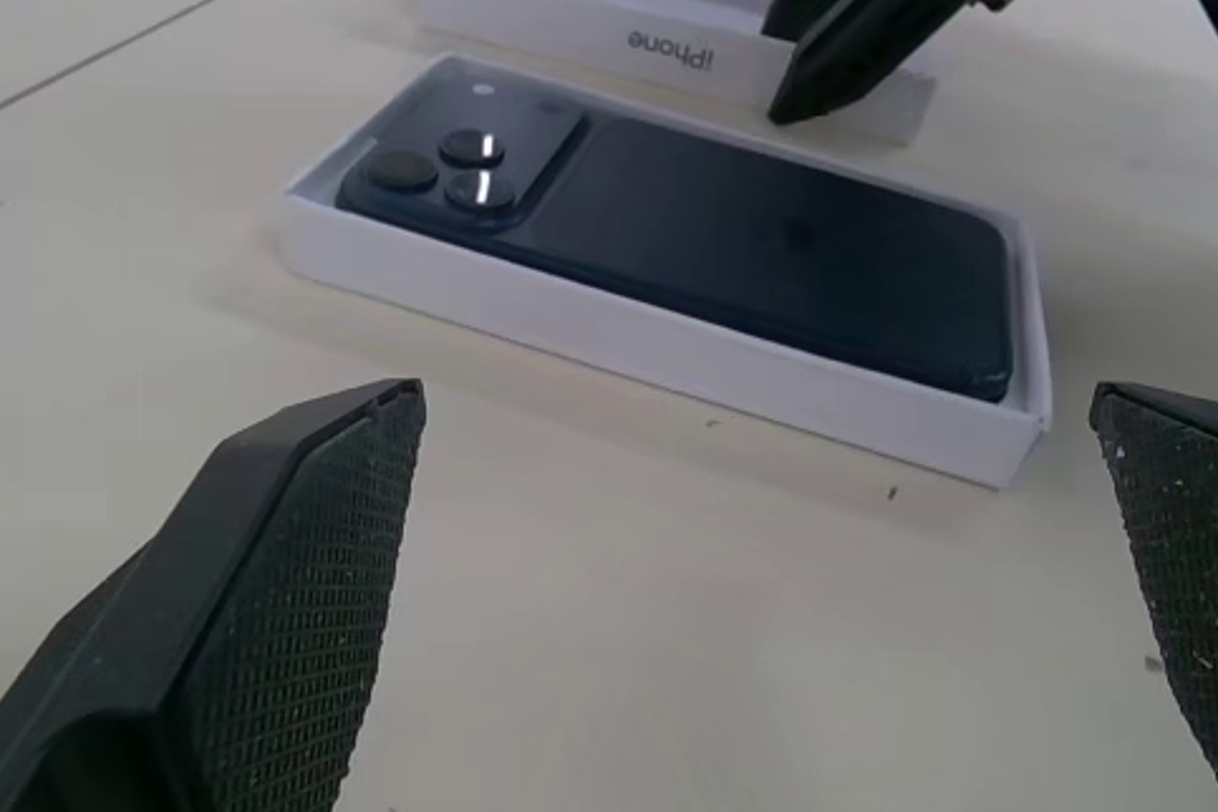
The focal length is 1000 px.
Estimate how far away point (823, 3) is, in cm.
33.9
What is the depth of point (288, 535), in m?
0.070
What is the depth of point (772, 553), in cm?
19.4
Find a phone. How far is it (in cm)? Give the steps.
Location: (538, 192)
Edge pixels: (380, 127), (1009, 320)
Apparent size = √((1009 - 380)² + (320 - 127)²) = 658 px
True size ≈ 15.6 cm
Distance = focal length × true size / apparent size = 1000 × 15.6 / 658 = 23.7 cm
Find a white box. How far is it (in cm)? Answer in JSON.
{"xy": [949, 432], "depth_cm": 21.0}
